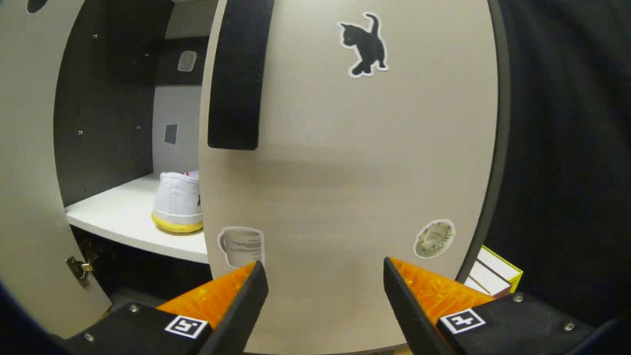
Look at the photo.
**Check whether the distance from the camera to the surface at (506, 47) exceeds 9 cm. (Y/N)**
Y

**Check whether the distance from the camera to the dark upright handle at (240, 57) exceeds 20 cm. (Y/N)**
N

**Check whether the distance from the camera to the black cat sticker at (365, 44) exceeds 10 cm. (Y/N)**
Y

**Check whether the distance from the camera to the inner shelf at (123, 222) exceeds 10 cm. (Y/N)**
Y

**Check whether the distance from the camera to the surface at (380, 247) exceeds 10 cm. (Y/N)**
Y

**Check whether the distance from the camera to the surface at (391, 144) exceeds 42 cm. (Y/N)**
N

